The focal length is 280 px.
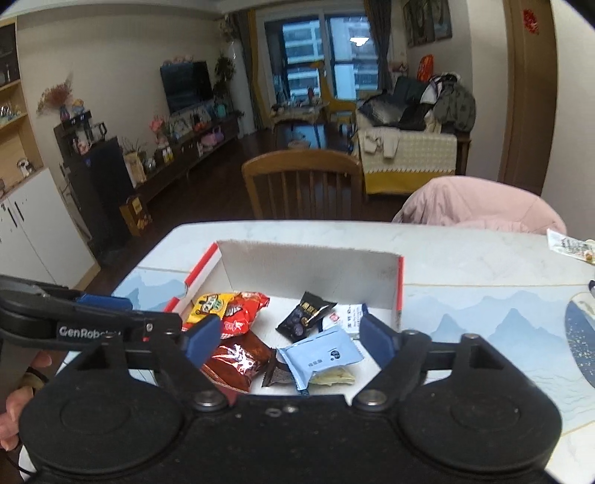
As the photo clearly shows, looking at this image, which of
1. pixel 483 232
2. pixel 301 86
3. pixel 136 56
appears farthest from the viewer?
pixel 301 86

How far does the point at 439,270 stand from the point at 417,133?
1.57 meters

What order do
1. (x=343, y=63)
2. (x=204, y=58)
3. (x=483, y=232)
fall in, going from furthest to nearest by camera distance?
(x=343, y=63), (x=204, y=58), (x=483, y=232)

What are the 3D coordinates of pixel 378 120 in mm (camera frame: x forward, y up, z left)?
(2142, 1165, -753)

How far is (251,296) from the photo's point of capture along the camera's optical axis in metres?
0.38

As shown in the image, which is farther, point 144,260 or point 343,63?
point 343,63

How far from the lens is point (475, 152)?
5.316ft

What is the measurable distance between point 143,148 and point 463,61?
3.21m

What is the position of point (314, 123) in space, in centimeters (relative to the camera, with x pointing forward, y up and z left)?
(314.3, 159.3, -26.9)

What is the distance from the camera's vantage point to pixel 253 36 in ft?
11.76

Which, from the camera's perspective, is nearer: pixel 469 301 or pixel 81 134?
pixel 469 301

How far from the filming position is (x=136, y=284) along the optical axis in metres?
0.54

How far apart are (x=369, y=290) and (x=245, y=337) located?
0.616ft

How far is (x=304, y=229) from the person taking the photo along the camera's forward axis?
0.61 m

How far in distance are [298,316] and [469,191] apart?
0.60m

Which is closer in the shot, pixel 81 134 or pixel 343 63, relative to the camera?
pixel 81 134

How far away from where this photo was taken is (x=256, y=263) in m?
0.43

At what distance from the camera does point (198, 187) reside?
2.89 m

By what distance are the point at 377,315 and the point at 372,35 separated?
4.73m

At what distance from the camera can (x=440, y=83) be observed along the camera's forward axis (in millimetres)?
1548

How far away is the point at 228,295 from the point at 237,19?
16.711 ft

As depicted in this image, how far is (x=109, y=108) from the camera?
2.05 m

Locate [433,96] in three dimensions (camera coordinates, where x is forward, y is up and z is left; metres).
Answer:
(1.608, 1.150, -1.036)
